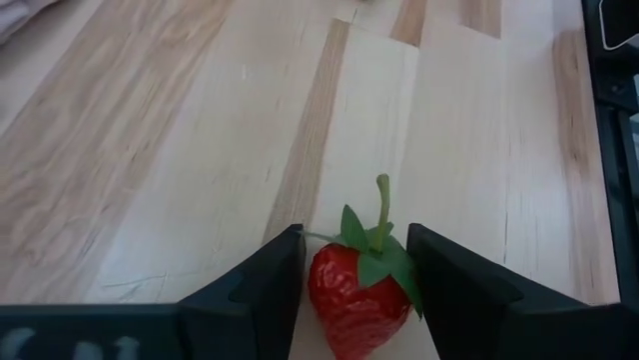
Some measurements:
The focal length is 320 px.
the red strawberry at 358,294 less than 1.1 cm from the end effector fingertips
=> No
